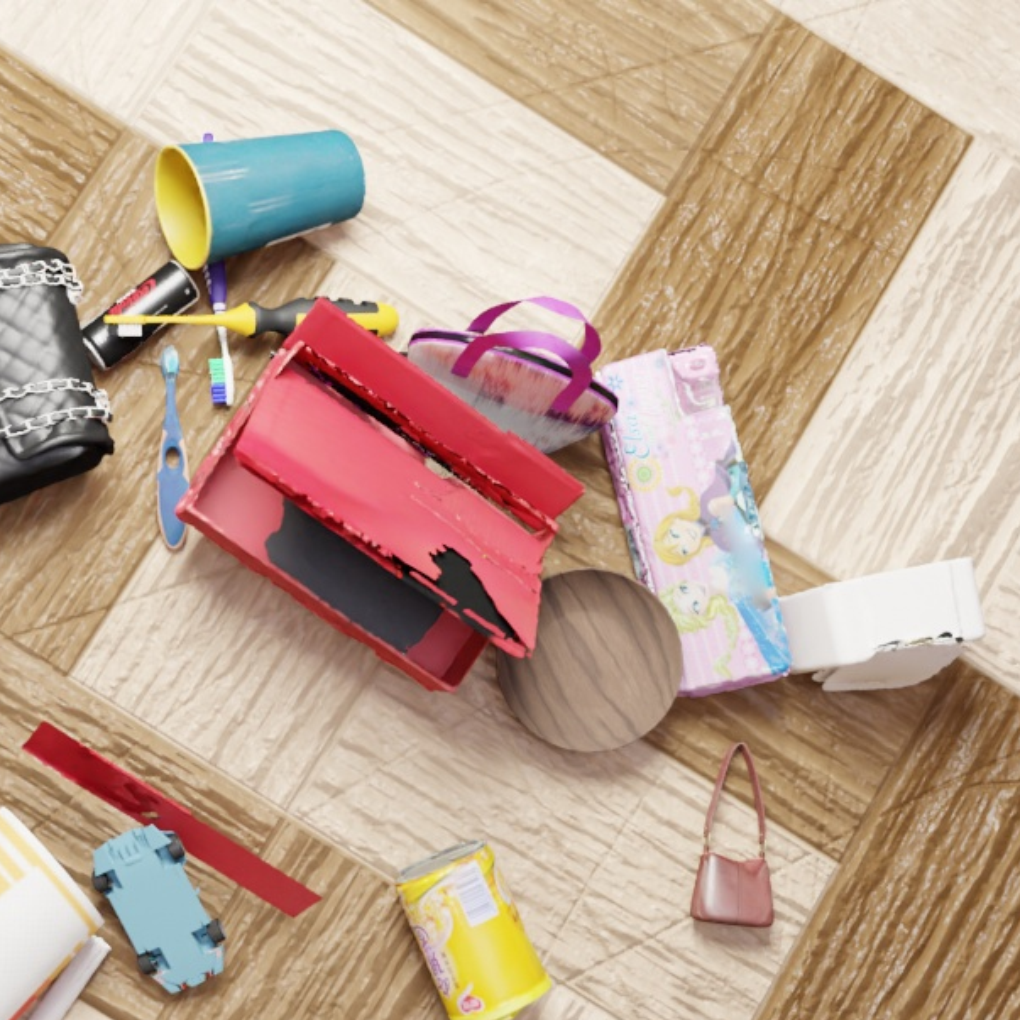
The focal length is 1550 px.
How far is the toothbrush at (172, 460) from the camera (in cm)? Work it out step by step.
Edges: (173, 346), (172, 549)
Physical span parallel to the image plane: about 13.2 cm
Span in the image = sqrt((173 - 172)^2 + (549 - 346)^2) = 203 px
Depth = focal length * physical span / span in the image = 1550 * 13.2 / 203 = 100.8 cm
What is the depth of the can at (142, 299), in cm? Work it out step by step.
Edges: (89, 352), (192, 275)
Physical span parallel to the image plane: about 8.4 cm
Span in the image = sqrt((192 - 89)^2 + (352 - 275)^2) = 129 px
Depth = focal length * physical span / span in the image = 1550 * 8.4 / 129 = 100.9 cm
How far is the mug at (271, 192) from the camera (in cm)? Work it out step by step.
Edges: (156, 209), (365, 190)
Physical span parallel to the image plane: about 13.5 cm
Span in the image = sqrt((365 - 156)^2 + (209 - 190)^2) = 210 px
Depth = focal length * physical span / span in the image = 1550 * 13.5 / 210 = 99.6 cm
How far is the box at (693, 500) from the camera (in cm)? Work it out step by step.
Edges: (649, 352), (733, 689)
Physical span parallel to the image plane: about 22.9 cm
Span in the image = sqrt((733 - 649)^2 + (689 - 352)^2) = 347 px
Depth = focal length * physical span / span in the image = 1550 * 22.9 / 347 = 102.3 cm
